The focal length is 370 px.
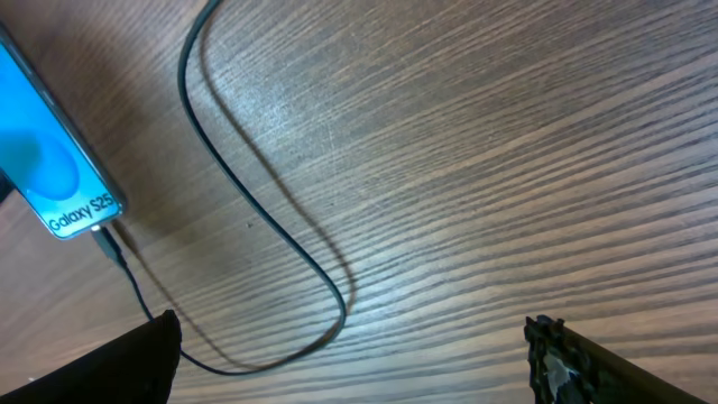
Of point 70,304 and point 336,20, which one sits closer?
point 336,20

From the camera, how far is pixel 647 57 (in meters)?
0.13

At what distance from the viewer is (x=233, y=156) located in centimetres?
21.1

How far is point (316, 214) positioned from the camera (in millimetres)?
211

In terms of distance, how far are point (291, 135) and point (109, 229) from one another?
7.38 inches

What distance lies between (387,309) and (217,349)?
16.9 cm

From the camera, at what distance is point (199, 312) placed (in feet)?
0.95

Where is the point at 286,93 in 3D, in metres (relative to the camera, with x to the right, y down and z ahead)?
(-0.035, -0.054, 0.183)

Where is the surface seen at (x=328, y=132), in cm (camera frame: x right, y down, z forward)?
(-1.4, -3.5, 18.6)

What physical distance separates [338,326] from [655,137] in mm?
201

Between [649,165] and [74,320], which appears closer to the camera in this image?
[649,165]

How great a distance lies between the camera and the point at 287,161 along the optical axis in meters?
0.20

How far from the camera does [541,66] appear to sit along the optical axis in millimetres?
144

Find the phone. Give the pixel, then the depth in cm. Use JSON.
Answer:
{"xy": [46, 168], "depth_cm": 25.2}

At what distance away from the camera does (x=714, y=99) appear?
13.2 cm

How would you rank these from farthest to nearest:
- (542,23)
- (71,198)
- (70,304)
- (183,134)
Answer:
1. (70,304)
2. (71,198)
3. (183,134)
4. (542,23)

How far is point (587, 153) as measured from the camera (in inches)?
6.02

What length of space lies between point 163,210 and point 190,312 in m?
0.10
